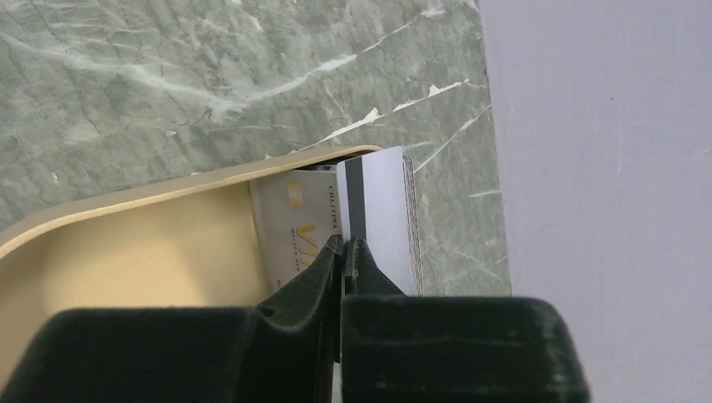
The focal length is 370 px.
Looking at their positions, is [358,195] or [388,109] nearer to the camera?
[358,195]

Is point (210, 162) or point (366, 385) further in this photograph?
point (210, 162)

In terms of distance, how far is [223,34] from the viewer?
172 millimetres

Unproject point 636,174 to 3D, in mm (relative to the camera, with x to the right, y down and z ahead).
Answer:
(230, -21, 302)

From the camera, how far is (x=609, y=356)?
1.265 ft

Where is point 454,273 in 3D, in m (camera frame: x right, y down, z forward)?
(0.086, 0.069, 0.340)

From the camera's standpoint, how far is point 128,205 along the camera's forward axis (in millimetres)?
115

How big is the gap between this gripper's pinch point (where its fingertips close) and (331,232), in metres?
0.010

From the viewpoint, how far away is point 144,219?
15.2 centimetres

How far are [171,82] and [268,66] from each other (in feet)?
0.164

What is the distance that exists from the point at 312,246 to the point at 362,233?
0.024m

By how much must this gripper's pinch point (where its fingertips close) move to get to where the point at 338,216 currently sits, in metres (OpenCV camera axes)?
(-0.004, -0.012, -0.001)

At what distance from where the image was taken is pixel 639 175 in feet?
0.988

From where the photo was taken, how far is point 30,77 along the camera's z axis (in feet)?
0.415

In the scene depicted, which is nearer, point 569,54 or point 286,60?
point 286,60

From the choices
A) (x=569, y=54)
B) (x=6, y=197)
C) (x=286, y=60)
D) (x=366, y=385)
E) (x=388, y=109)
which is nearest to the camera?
(x=366, y=385)

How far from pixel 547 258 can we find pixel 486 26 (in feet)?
0.805

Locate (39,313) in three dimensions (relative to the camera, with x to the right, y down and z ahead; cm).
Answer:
(-11.9, 4.2, 13.2)

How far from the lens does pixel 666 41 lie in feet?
0.843

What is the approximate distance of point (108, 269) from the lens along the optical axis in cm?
14.5

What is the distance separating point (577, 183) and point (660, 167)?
6.4 cm

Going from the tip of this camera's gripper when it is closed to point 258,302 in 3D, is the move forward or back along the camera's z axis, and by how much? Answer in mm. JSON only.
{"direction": "forward", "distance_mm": 45}

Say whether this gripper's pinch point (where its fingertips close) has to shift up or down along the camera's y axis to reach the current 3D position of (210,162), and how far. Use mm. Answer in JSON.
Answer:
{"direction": "up", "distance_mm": 36}

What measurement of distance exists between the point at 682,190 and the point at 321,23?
30.1 cm

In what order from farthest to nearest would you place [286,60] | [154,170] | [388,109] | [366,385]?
[388,109] > [286,60] > [154,170] > [366,385]

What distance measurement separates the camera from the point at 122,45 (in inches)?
5.67

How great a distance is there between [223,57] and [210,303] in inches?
4.66
